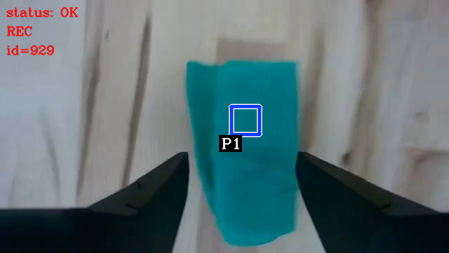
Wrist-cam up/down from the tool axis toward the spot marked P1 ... up
